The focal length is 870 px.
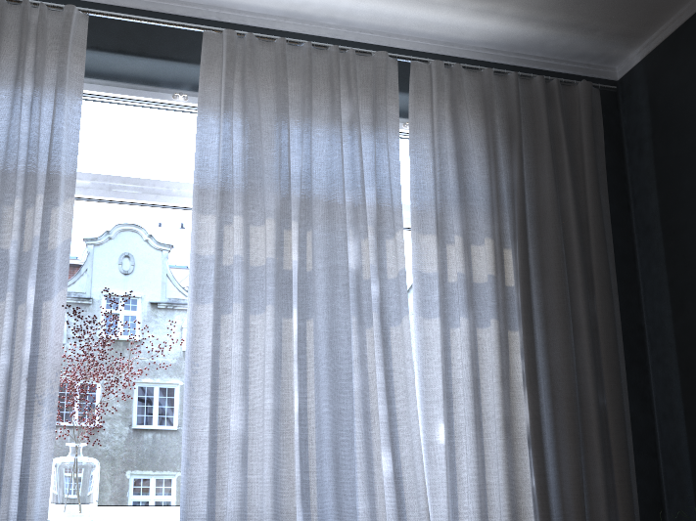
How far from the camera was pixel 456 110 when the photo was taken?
3.75 metres

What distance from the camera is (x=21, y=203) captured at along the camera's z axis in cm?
312

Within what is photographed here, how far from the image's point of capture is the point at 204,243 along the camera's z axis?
3266 mm

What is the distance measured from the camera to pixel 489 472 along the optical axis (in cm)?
327

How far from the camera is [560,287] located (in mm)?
3609

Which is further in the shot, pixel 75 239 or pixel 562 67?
pixel 562 67

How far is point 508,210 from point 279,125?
104 cm

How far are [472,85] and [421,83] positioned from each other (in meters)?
0.25

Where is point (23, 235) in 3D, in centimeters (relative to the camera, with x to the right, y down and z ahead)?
(-114, -9, 304)

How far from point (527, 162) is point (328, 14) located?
3.56ft

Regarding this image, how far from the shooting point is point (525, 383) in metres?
3.47

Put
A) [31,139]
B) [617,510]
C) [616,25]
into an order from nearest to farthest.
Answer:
[31,139] → [617,510] → [616,25]

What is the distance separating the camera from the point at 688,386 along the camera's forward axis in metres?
3.61

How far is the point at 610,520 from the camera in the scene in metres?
3.34

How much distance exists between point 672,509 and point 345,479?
1512mm

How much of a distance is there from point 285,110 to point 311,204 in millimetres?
401

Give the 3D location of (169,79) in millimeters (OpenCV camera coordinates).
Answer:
(-776, -787, 3810)

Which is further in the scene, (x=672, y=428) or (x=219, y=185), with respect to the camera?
(x=672, y=428)

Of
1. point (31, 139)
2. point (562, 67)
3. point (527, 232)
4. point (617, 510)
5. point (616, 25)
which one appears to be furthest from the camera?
point (562, 67)

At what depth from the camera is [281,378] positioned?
124 inches

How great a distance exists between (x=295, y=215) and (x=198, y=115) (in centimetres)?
55

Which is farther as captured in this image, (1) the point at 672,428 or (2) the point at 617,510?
(1) the point at 672,428

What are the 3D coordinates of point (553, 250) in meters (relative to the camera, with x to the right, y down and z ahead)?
(0.86, -0.04, 3.67)
